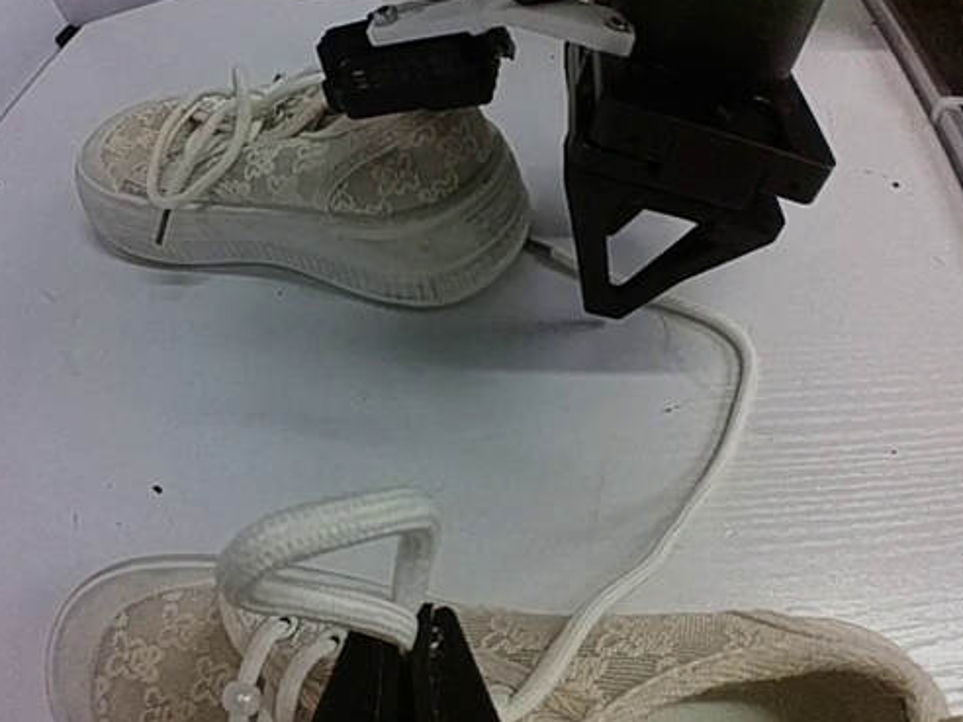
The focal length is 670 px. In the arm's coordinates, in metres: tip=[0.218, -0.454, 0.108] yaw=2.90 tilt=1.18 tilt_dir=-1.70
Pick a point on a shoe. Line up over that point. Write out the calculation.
Shoe: at (400, 210)
Spot straight below the gripper: (503, 697)
Error right in the picture ≈ -0.018 m
Error up in the picture ≈ 0.154 m
Picture right, in the arm's axes = (cos(yaw), sin(yaw)) = (cos(2.90), sin(2.90)) = (-0.971, 0.239)
Picture up, in the arm's axes = (-sin(yaw), cos(yaw)) = (-0.239, -0.971)
Move = error right × picture right + error up × picture up = -0.018 × (-0.971, 0.239) + 0.154 × (-0.239, -0.971) = (-0.019, -0.154) m
New position = tip + move = (0.218, -0.454) + (-0.019, -0.154) = (0.199, -0.608) m
Length of the move = √((-0.019)² + (-0.154)²) = 0.155 m
Lined up before the move (within 0.02 m)? 0.155 ≥ 0.02, so no
